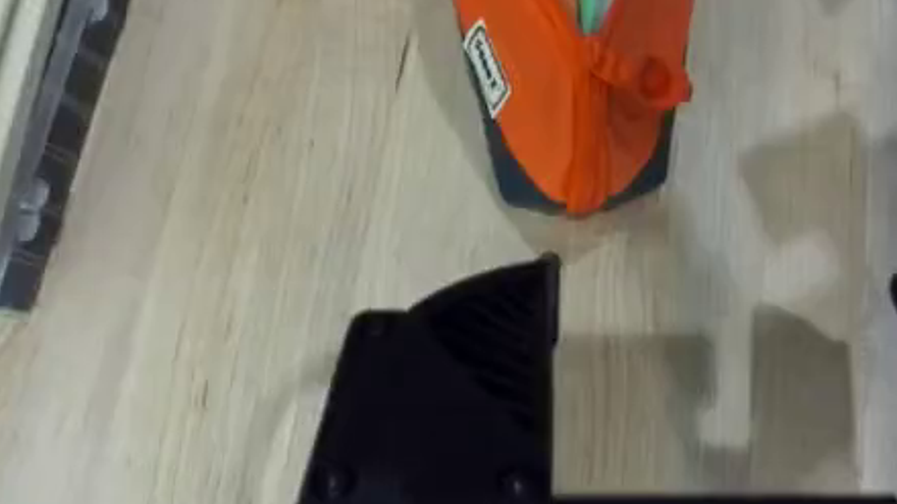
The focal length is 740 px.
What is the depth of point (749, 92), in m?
0.362
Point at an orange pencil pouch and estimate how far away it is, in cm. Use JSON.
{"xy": [582, 90], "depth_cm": 26.8}
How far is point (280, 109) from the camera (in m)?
0.353
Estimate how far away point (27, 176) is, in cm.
31.2
